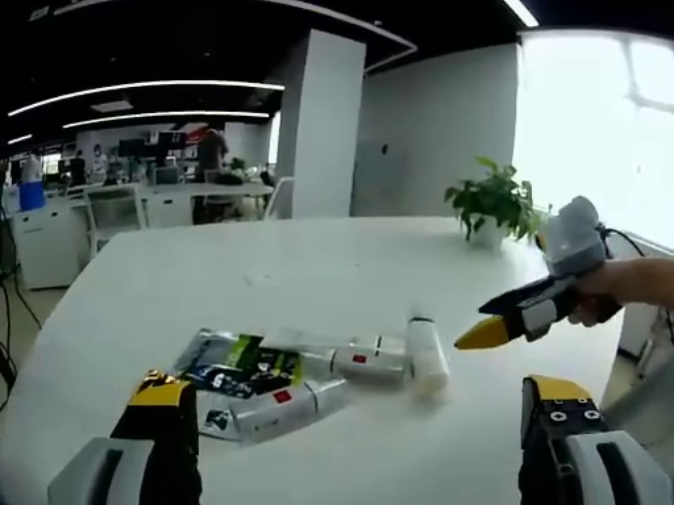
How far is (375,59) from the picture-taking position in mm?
3267

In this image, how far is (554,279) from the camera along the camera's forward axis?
21.8 cm

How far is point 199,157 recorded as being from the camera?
374.9cm

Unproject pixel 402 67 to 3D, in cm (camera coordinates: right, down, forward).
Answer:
(81.5, -246.9, 304.9)

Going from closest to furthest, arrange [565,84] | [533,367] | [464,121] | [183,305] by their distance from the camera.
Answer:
[533,367] < [183,305] < [565,84] < [464,121]

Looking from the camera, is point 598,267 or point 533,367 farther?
point 533,367

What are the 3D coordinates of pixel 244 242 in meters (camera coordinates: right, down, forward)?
(-0.283, -0.030, 0.817)

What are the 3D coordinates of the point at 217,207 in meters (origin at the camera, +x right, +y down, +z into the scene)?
(-1.726, -0.651, 3.737)

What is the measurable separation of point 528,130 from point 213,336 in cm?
274.1

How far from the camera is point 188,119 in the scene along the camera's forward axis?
468.1 cm

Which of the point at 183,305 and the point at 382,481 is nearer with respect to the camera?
the point at 382,481

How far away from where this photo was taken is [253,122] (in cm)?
512.4

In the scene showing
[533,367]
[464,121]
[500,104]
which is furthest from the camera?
[464,121]

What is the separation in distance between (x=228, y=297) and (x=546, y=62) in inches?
117.80

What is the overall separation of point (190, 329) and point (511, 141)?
8.914 ft

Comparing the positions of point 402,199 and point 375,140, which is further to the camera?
point 375,140

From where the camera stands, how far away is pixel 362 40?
2607 millimetres

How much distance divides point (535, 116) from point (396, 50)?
2047 mm

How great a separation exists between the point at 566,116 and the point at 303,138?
2.565m

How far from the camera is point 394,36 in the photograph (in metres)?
2.406

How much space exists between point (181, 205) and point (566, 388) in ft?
7.999

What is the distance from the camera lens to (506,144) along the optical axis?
82.51 inches

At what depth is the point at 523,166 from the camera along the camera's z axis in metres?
2.025
